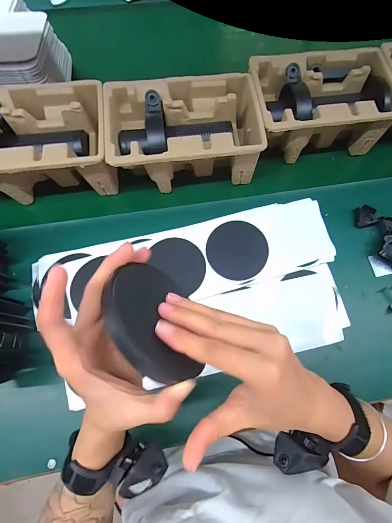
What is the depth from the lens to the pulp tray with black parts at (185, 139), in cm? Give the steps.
Edges: (104, 130), (265, 131)
Actual span across the view ≈ 25.8 cm
Span in the image = √((265 − 104)² + (131 − 130)²) = 161 px
Focal length ≈ 290 px
Distance from the camera = focal length × actual span / span in the image = 290 × 25.8 / 161 = 46.5 cm
